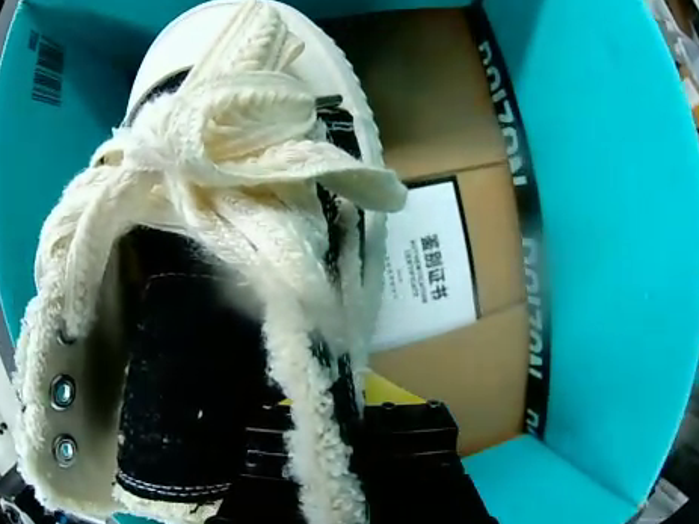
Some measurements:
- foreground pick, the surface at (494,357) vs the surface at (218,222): surface at (218,222)
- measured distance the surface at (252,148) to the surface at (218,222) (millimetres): 19
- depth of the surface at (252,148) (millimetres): 70
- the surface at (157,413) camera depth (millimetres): 67
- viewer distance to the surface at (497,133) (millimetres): 210
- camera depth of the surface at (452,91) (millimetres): 205
